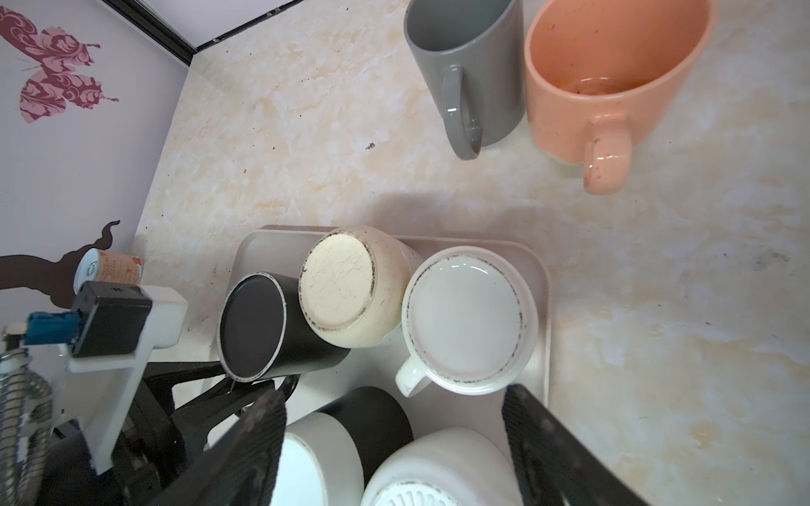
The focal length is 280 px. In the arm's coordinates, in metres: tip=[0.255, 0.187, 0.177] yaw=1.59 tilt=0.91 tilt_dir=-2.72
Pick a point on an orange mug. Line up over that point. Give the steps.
Orange mug: at (611, 53)
Going straight down, the gripper lands at: (455, 379)
Offset right in the picture ~ 0.129 m
Offset up in the picture ~ 0.213 m
Picture right, in the arm's axes = (cos(yaw), sin(yaw)) = (cos(1.59), sin(1.59)) = (-0.019, 1.000)
Picture up, in the arm's axes = (-sin(yaw), cos(yaw)) = (-1.000, -0.019)
Move = offset right * picture right + offset up * picture up = 0.129 * (-0.019, 1.000) + 0.213 * (-1.000, -0.019) = (-0.215, 0.125) m
New position = tip + move = (0.255, 0.187) + (-0.215, 0.125) = (0.040, 0.312) m
Distance to move = sqrt((-0.215)**2 + 0.125**2) = 0.249 m
Lined up to begin with (within 0.02 m)? 0.249 >= 0.02, so no
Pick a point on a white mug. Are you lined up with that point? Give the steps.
White mug: at (358, 269)
Going straight down, the gripper lands at: (455, 379)
Offset right in the picture ~ -0.059 m
Offset up in the picture ~ 0.065 m
Picture right, in the arm's axes = (cos(yaw), sin(yaw)) = (cos(1.59), sin(1.59)) = (-0.019, 1.000)
Picture up, in the arm's axes = (-sin(yaw), cos(yaw)) = (-1.000, -0.019)
Move = offset right * picture right + offset up * picture up = -0.059 * (-0.019, 1.000) + 0.065 * (-1.000, -0.019) = (-0.064, -0.060) m
New position = tip + move = (0.255, 0.187) + (-0.064, -0.060) = (0.191, 0.127) m
Distance to move = sqrt((-0.064)**2 + (-0.060)**2) = 0.088 m
Lined up (within 0.02 m)? 0.088 >= 0.02, so no
